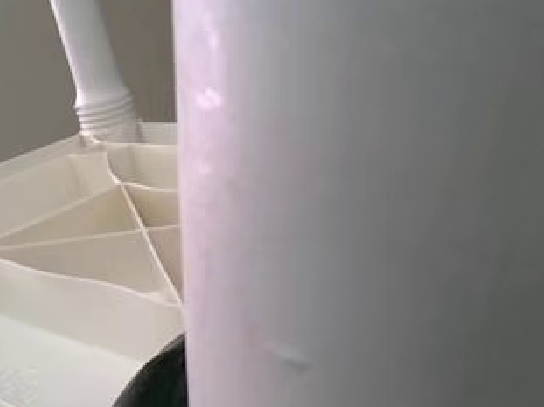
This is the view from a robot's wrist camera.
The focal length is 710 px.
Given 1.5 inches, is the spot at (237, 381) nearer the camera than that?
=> nope
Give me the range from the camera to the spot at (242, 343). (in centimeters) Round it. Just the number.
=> 5
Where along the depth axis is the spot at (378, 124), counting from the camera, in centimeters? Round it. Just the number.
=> 5
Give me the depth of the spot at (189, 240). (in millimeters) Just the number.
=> 59
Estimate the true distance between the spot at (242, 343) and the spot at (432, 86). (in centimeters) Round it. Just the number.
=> 2
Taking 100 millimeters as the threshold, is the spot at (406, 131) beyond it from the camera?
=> nope
